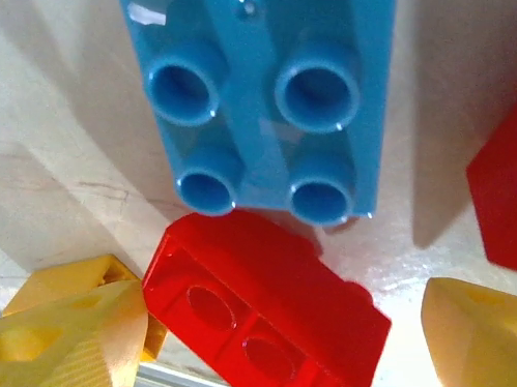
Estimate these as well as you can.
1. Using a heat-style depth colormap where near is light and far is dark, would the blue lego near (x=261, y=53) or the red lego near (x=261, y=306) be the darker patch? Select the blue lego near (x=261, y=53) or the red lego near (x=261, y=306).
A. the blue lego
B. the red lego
B.
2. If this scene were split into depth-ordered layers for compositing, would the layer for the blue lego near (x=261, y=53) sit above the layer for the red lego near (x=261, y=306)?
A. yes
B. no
A.
